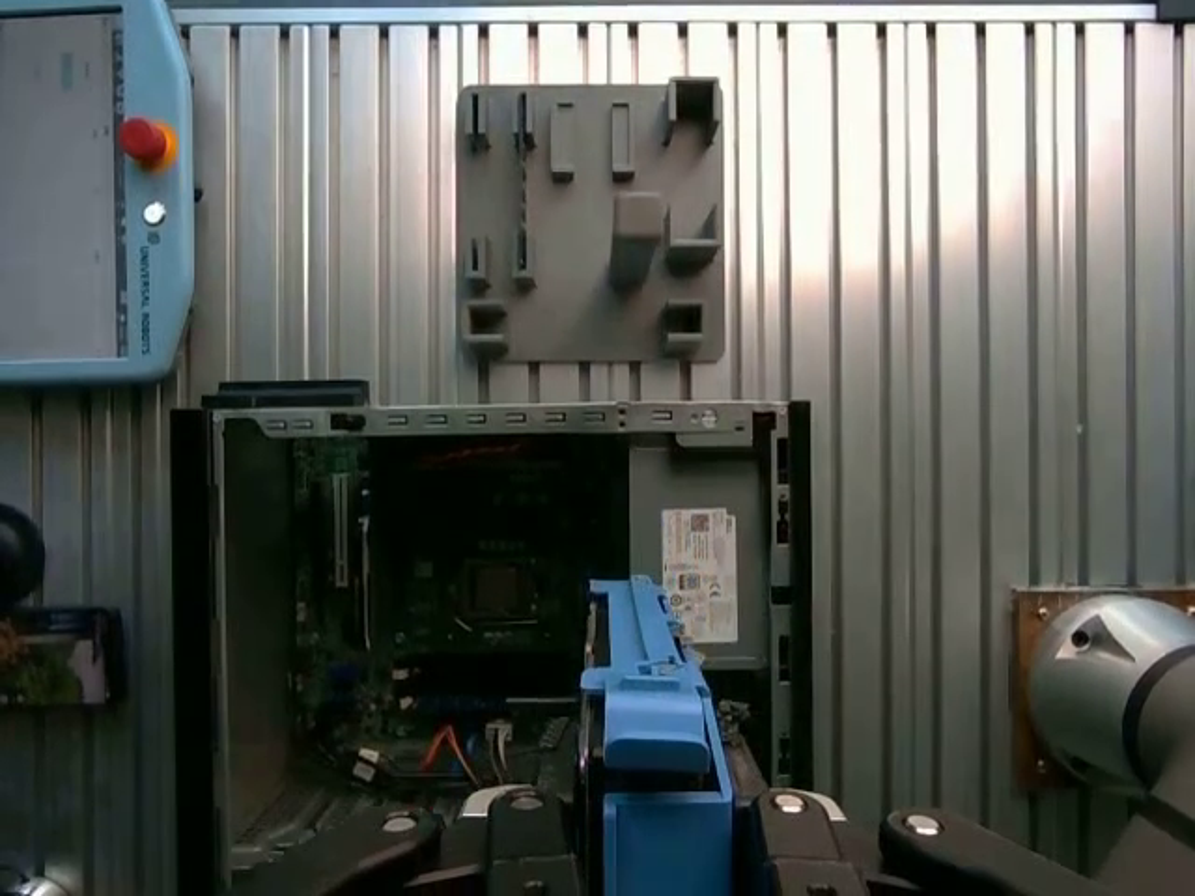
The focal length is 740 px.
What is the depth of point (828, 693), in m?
0.58
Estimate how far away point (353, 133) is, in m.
0.58
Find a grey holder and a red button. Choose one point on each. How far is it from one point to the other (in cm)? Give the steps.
Grey holder: pixel (590, 260), depth ≈ 57.5 cm
Red button: pixel (142, 140), depth ≈ 52.3 cm
Difference across the image ≈ 32.9 cm
Depth difference = 57.5 - 52.3 = 5.2 cm
Distance = √(difference across the image² + depth difference²) = √(32.9² + 5.2²) = 33.3 cm
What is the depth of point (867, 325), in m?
0.58
